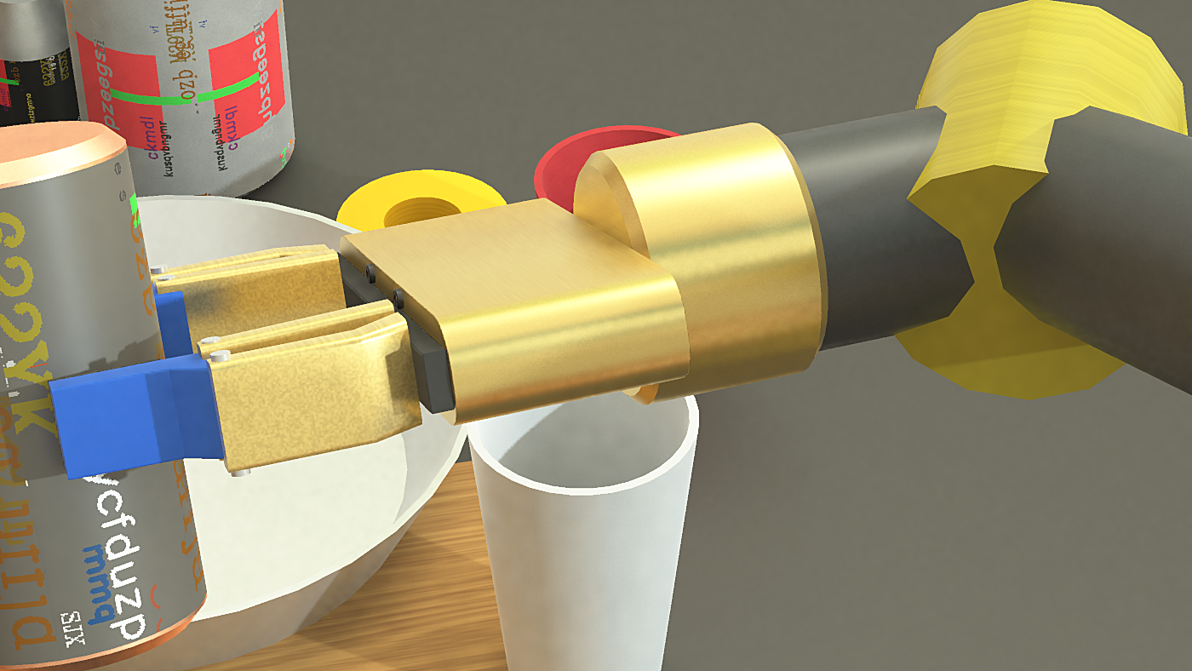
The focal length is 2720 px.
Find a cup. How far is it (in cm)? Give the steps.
Location: (585, 543)
Endpoints: (484, 530), (682, 530)
Span in the image = 682 - 484 = 198 px
Real span ≈ 6.2 cm
Distance from the camera = focal length * real span / span in the image = 2720 * 6.2 / 198 = 85.2 cm
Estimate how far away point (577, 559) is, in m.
0.842
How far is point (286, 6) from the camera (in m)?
1.255
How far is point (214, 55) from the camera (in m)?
1.083
